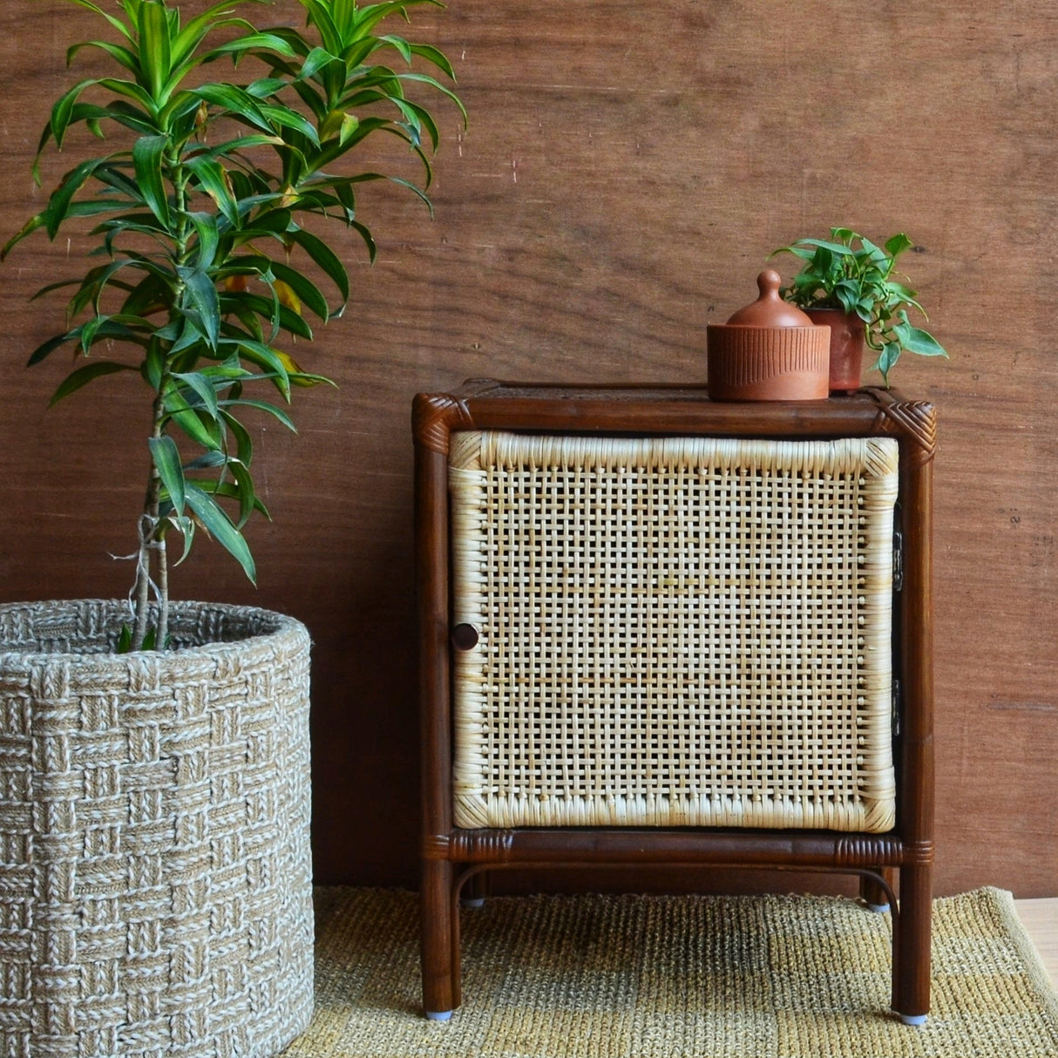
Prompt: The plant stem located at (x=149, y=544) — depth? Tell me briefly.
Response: Close to 1.7m.

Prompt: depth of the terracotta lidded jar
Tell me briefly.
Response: Roughly 1.7m from the viewpoint.

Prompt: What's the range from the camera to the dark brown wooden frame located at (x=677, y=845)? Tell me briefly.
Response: Its depth is about 1.7m.

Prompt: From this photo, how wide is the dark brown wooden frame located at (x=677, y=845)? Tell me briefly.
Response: Close to 0.5m.

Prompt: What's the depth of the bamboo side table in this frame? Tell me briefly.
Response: It's 1.7m away.

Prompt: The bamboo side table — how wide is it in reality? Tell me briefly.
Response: My estimate is 0.5m.

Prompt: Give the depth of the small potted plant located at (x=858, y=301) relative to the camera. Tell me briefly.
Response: Estimated at 1.8m.

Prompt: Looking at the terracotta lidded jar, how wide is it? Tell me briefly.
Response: Maybe 0.1m.

